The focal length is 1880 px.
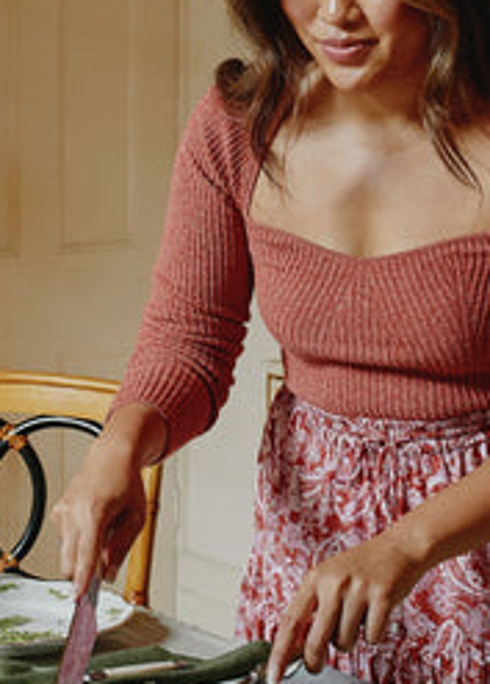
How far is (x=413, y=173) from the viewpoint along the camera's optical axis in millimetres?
1928

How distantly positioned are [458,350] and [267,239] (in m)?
0.24

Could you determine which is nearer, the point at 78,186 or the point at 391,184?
the point at 391,184

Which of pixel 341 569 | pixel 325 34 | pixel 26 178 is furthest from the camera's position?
pixel 26 178

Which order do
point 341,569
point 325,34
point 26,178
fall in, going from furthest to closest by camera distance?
point 26,178
point 325,34
point 341,569

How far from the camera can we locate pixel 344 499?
1976mm

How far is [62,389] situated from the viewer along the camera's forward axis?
8.21 ft

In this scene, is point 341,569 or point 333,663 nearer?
point 341,569

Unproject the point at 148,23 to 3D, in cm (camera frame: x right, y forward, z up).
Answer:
(-23, 449, 76)

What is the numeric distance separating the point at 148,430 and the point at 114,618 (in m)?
0.19

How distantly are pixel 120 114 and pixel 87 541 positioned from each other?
9.35 feet

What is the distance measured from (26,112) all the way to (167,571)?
1207 mm

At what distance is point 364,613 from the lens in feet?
4.76

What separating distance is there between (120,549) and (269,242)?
411 millimetres

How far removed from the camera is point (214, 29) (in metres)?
4.47

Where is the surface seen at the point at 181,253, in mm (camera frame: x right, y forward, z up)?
(-70, 2069, 97)

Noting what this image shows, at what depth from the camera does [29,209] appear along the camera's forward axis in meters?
4.32

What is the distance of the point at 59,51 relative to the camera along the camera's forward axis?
4.34 metres

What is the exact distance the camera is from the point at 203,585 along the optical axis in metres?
4.59

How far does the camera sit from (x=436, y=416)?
1.93 metres

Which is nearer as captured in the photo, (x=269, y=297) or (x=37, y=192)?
(x=269, y=297)

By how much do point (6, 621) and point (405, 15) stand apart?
28.3 inches

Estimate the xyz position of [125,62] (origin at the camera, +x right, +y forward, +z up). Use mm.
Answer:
(-282, 4457, 664)
